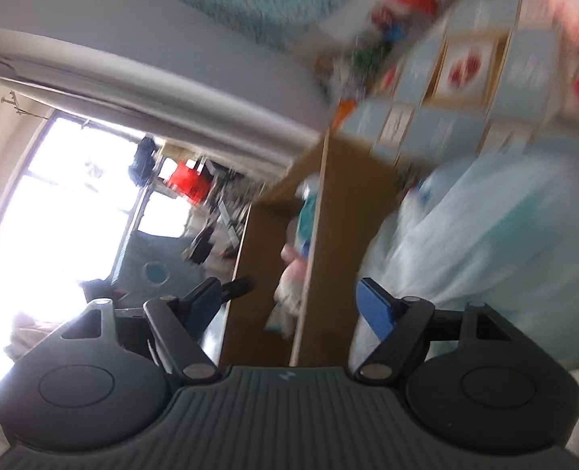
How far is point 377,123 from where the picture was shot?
1.669ft

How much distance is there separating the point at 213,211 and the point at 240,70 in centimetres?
148.1

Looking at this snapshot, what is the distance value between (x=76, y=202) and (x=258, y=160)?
2.170 m

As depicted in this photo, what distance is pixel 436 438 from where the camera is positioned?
0.133 feet

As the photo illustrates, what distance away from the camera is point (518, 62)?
0.222m

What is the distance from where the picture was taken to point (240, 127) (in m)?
1.944

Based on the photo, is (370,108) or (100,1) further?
(100,1)

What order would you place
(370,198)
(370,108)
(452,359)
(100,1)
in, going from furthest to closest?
(100,1), (370,108), (370,198), (452,359)

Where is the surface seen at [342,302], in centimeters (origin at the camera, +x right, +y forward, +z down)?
(6.1, 33.8, 7.8)

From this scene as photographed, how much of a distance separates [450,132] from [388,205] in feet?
0.445

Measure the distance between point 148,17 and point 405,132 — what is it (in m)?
2.061

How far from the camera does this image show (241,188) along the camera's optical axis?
2.670 metres

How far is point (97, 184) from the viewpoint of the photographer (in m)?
2.818

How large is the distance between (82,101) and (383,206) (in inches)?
86.80

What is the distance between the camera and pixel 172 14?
1.592m

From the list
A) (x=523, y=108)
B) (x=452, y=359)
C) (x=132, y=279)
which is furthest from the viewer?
(x=132, y=279)

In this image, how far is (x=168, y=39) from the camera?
1.560m

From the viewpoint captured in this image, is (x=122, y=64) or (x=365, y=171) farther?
(x=122, y=64)

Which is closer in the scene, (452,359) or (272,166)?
(452,359)

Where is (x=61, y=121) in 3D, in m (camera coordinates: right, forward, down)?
(-2.716, 2.656, -1.298)

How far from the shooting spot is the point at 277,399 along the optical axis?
0.052 meters

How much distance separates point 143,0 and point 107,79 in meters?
0.671

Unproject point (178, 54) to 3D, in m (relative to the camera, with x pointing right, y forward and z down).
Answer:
(-0.707, 1.576, -1.132)
